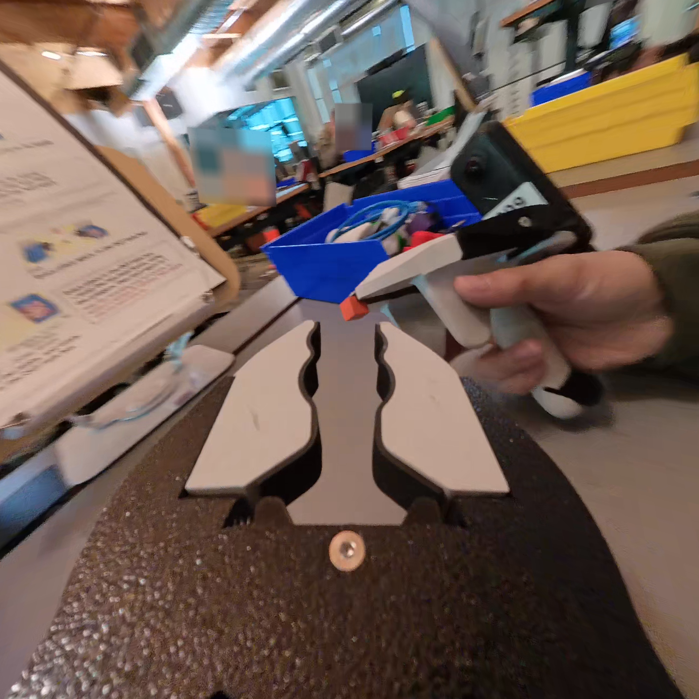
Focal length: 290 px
Along the camera's viewing axis, point x=146, y=341 is 299 millimeters out.
Point x=71, y=28 sits 3785 millimeters from the camera.
Point x=341, y=306 lies at a distance from point x=297, y=515 of about 152 millimeters.
Relative to the camera, point x=500, y=71 is deeper than point x=514, y=22 by 1962 millimeters.
The estimated depth of point x=297, y=515 from the camera is 207 millimeters.
In camera coordinates, point x=685, y=147 has a depth of 461 millimeters.
The direct distance between point x=146, y=341 and point x=500, y=71 works out to 5610 millimeters.
